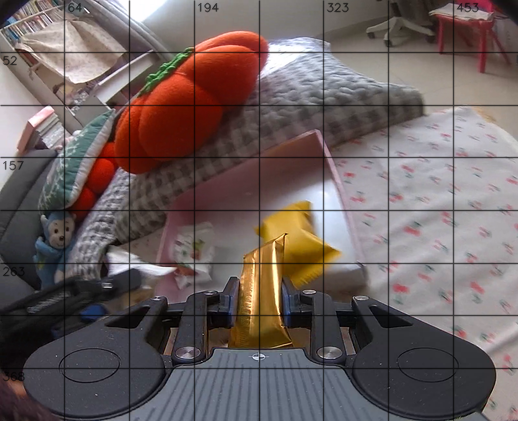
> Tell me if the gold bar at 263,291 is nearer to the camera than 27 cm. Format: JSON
{"estimate": true}
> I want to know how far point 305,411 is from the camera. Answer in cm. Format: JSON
{"estimate_cm": 3.8}
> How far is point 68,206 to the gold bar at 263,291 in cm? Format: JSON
{"estimate_cm": 63.8}
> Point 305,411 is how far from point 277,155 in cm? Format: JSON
{"estimate_cm": 29.3}
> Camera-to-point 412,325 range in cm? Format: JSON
{"estimate_cm": 6.2}
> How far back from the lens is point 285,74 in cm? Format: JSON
{"estimate_cm": 37.0}
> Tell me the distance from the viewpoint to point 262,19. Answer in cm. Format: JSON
{"estimate_cm": 134.4}
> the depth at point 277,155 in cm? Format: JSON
{"estimate_cm": 30.2}
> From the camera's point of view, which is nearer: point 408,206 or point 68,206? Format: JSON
{"estimate": "point 408,206"}
